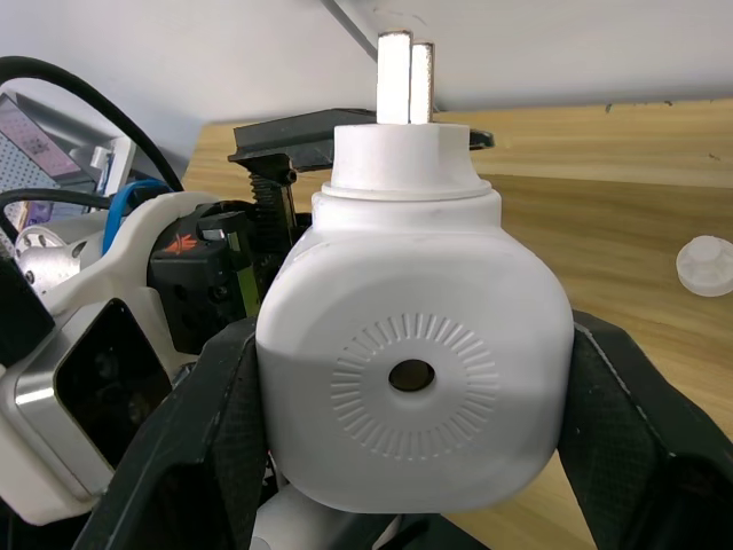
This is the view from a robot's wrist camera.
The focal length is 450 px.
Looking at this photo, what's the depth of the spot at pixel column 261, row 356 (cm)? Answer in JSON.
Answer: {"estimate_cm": 7.9}
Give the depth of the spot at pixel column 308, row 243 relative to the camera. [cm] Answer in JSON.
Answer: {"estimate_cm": 8.1}
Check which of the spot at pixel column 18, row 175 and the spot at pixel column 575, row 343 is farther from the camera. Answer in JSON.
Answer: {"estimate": "spot at pixel column 18, row 175"}
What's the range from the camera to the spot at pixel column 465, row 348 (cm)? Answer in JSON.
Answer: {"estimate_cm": 7.7}
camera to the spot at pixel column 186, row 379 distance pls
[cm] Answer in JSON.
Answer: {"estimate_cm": 7.1}
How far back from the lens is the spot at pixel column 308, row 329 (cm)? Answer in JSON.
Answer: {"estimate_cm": 7.5}
